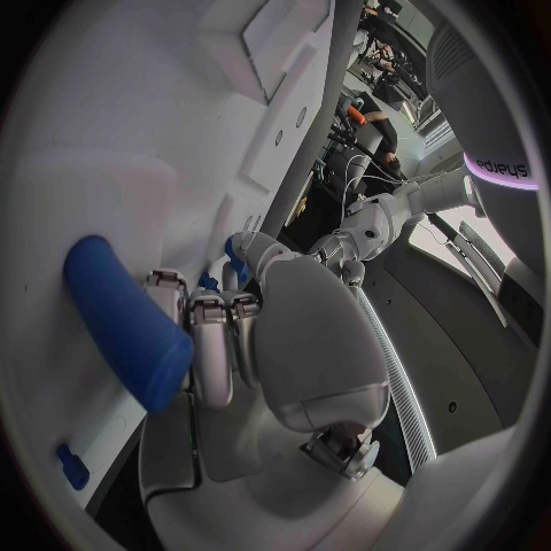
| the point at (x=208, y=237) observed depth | 12.1 cm |
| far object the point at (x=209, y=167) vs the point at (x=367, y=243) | The point at (x=367, y=243) |
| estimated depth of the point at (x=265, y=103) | 6.0 cm |
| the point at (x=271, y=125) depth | 10.3 cm |
